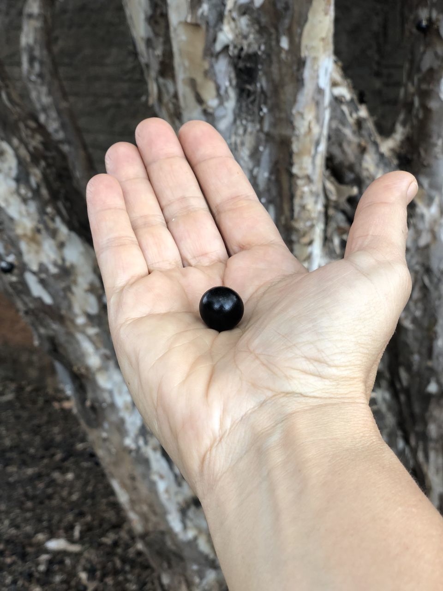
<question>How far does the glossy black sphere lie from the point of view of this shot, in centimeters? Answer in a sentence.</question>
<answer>The depth is 34.9 centimetres.</answer>
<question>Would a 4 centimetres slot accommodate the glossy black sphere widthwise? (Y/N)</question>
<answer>Y</answer>
